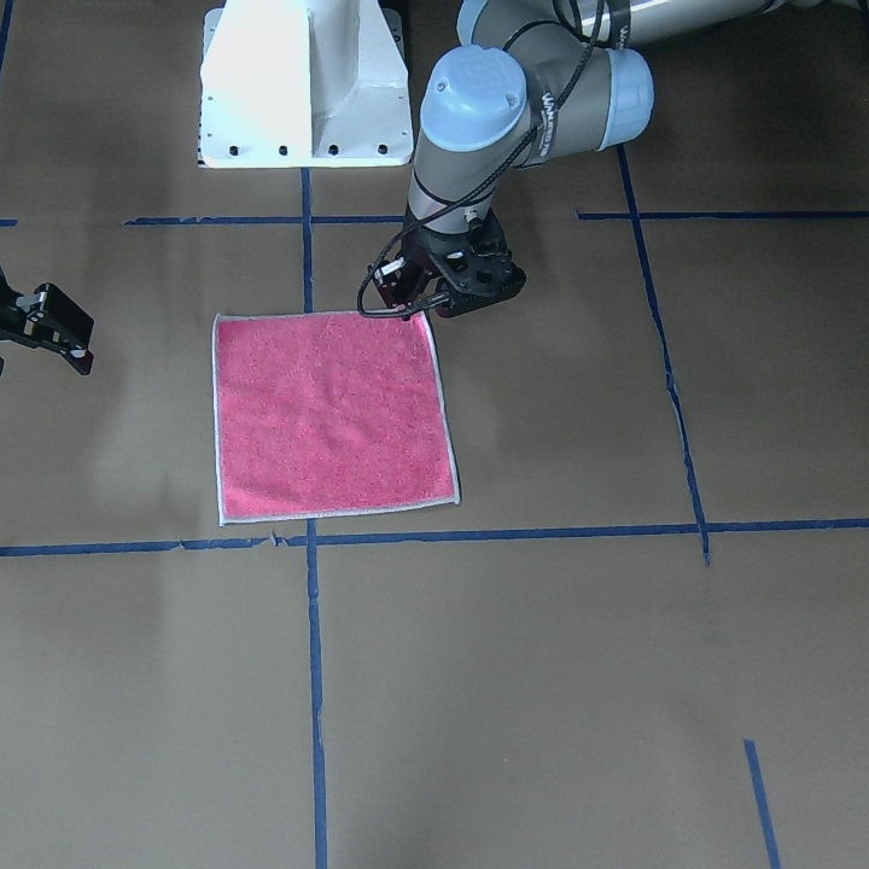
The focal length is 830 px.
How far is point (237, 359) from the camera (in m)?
0.91
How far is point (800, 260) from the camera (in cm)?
100.8
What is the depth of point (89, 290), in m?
0.94
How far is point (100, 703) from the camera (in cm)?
76.1
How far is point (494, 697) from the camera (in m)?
0.78
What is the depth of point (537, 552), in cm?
84.1
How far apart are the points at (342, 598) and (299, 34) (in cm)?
61.6
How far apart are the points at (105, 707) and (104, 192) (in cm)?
60.1
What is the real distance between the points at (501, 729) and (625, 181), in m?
0.68
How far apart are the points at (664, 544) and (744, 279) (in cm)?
36.1
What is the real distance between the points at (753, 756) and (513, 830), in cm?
23.5
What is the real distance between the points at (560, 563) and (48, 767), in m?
0.52
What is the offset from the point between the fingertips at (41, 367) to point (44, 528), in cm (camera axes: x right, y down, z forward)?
-2.5, 15.3, 6.9
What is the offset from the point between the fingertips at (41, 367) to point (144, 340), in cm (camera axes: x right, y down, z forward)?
4.8, -4.4, 16.6
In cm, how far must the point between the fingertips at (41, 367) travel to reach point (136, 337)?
17.9
